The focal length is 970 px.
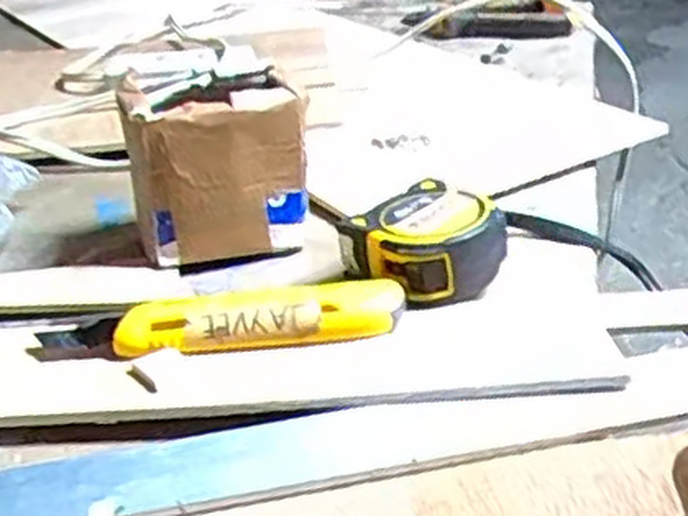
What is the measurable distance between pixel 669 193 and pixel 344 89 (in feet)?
5.646

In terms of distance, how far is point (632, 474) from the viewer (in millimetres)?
350

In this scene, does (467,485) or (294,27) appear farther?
(294,27)

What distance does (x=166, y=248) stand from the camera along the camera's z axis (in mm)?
495

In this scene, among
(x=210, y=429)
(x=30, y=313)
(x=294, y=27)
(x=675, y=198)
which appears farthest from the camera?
(x=675, y=198)

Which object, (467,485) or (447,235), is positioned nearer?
(467,485)

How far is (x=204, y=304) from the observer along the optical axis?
1.406 ft

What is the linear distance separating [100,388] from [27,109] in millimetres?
352

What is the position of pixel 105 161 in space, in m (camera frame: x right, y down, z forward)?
(-0.158, -0.064, 0.640)

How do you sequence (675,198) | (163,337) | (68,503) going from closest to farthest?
1. (68,503)
2. (163,337)
3. (675,198)

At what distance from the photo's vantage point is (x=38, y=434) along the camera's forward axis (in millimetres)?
387

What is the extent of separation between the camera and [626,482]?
347 millimetres

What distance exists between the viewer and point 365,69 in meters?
0.773

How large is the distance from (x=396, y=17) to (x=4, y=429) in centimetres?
63.9

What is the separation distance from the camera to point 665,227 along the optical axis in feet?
7.236

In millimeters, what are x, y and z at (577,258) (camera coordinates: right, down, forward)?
(122, 0, 511)

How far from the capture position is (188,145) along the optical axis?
47.4 centimetres

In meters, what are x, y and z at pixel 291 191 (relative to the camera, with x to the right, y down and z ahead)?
(-0.027, -0.035, 0.503)

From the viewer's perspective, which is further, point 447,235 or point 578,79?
point 578,79

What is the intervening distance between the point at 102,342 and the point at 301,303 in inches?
3.55

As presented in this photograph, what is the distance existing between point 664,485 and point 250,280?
244 mm

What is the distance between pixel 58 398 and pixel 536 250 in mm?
256

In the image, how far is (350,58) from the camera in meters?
0.793
